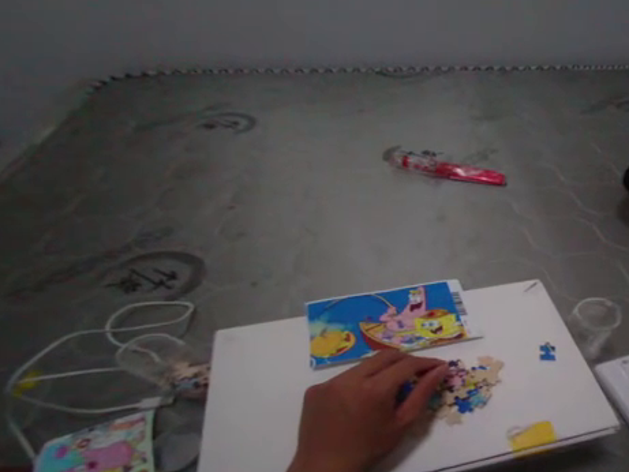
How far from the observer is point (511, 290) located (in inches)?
16.68

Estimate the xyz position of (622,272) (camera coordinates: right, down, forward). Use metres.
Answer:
(0.454, 0.060, 0.540)

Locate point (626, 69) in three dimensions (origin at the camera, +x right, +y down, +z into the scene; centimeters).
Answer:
(92.2, -71.2, 116.7)

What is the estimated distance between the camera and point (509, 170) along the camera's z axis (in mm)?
846

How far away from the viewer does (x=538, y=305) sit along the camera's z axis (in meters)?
0.398

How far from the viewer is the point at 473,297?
43.2 cm

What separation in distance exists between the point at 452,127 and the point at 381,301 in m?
0.788

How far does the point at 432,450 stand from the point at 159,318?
47.5 cm

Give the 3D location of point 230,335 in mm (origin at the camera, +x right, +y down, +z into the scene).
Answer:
(-77, 132, 483)

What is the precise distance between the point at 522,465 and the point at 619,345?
235mm

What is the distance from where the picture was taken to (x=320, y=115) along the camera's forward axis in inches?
47.67

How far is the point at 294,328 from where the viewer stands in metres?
0.466

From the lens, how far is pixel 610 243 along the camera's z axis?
0.602 metres

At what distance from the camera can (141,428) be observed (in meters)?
0.563

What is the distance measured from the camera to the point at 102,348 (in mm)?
691
